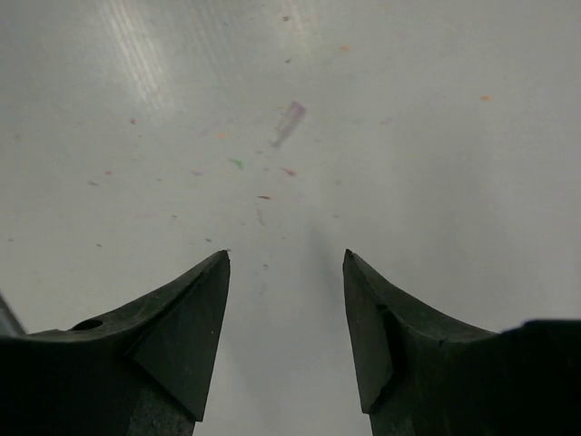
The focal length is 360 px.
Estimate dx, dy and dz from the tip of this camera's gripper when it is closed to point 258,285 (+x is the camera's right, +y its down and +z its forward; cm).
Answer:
(-2.6, 3.8, 14.0)

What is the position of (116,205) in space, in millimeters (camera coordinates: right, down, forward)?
(-135, -8, 266)

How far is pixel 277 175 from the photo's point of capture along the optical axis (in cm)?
26.5

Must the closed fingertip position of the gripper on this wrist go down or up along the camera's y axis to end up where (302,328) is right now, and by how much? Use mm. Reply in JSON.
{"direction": "down", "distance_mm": 76}

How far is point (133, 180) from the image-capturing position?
0.261 meters

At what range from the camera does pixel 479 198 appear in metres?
0.279

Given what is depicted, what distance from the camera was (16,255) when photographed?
27.3cm

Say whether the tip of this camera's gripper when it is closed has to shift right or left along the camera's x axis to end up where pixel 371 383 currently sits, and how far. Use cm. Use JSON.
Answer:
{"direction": "right", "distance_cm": 2.4}

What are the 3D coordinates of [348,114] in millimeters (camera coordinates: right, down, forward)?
(36, -73, 256)

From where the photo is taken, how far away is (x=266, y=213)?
273 mm

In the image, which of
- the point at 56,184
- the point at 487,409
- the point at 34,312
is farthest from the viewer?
the point at 34,312

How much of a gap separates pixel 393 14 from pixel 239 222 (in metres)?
0.182

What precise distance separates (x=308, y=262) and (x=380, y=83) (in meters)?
0.144

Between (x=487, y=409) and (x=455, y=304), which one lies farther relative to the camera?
(x=455, y=304)

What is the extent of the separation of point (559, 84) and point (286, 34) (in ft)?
0.660

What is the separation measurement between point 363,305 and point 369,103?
0.620 ft

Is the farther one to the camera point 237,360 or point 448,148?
point 237,360

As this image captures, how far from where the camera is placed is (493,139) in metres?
0.266

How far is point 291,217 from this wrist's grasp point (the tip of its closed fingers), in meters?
0.127

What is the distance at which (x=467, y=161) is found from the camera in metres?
0.270

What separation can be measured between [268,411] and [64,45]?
1.085 feet

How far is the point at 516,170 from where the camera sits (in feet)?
0.898

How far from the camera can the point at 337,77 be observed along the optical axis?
248mm

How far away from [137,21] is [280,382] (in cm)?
30.3

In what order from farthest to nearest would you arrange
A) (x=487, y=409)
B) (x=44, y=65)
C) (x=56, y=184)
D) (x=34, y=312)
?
(x=34, y=312) > (x=56, y=184) > (x=44, y=65) > (x=487, y=409)

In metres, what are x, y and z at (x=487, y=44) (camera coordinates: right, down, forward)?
(0.134, -0.120, 0.248)
